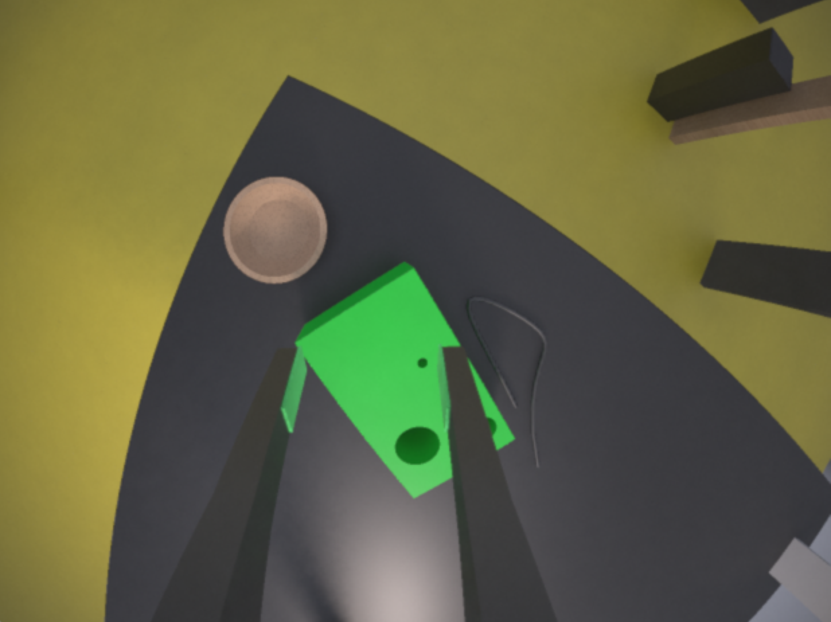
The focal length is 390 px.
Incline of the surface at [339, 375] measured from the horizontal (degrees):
0°
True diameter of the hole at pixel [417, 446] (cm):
3.6 centimetres
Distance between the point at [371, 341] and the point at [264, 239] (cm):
12.2 centimetres
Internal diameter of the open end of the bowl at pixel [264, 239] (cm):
7.2 centimetres
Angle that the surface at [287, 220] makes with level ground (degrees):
0°
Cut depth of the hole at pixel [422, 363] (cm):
1.5 centimetres
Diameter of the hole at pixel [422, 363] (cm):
0.8 centimetres
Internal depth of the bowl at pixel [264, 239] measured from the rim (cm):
1.8 centimetres
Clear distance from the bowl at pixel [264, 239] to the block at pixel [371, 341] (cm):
3.6 centimetres
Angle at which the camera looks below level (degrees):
76°
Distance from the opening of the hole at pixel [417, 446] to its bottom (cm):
5.3 centimetres
